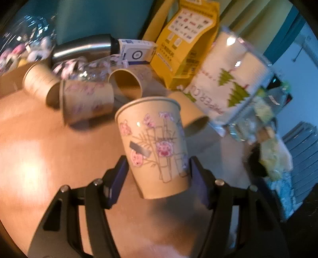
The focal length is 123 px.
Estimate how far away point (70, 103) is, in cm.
12.9
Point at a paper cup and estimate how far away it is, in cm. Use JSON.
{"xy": [154, 147], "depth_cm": 9.5}
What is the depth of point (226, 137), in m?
0.305
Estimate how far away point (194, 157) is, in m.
0.108
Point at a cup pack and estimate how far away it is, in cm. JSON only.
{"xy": [228, 83], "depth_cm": 21.8}
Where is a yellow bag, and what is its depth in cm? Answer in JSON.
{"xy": [185, 38], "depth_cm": 22.3}
